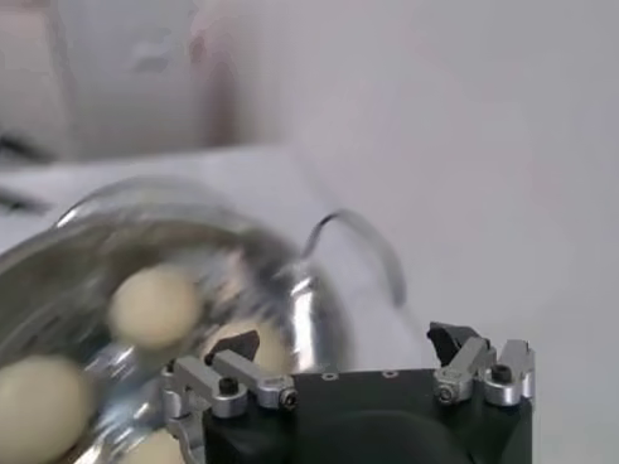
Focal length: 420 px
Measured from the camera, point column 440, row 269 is 514 mm away.
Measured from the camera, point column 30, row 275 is 362 mm away.
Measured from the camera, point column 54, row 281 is 378 mm away.
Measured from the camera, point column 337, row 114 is 672 mm away.
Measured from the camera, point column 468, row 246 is 472 mm away.
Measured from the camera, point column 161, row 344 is 381 mm away.
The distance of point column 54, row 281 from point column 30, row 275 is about 21 mm.
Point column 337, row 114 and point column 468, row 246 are 319 mm apart.
